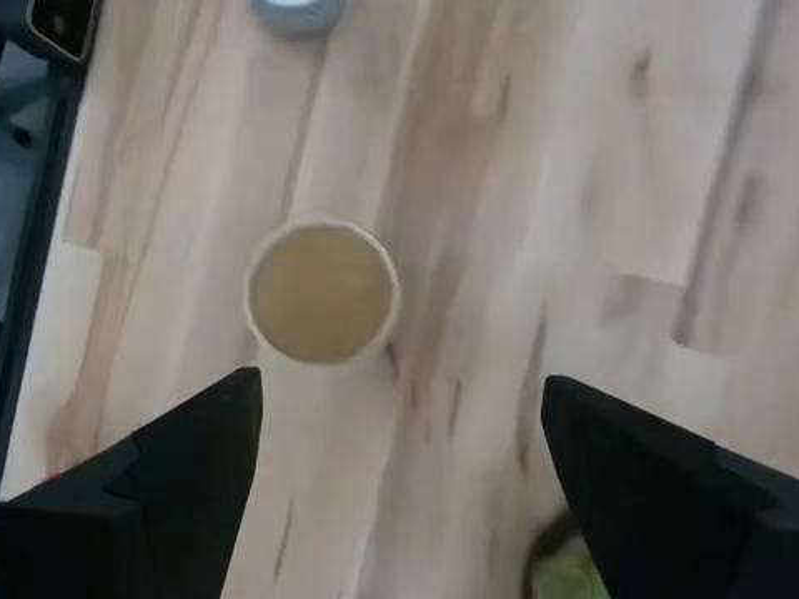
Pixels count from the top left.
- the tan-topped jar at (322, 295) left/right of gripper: left
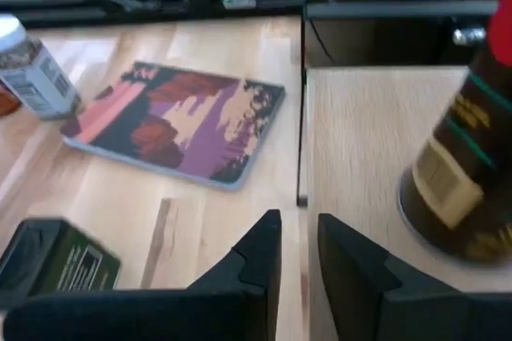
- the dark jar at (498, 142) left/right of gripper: right
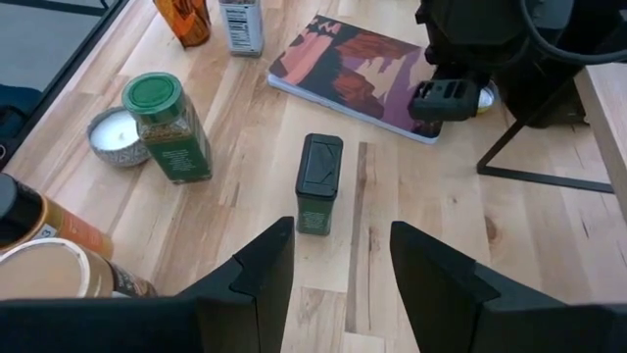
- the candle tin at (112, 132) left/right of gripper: left
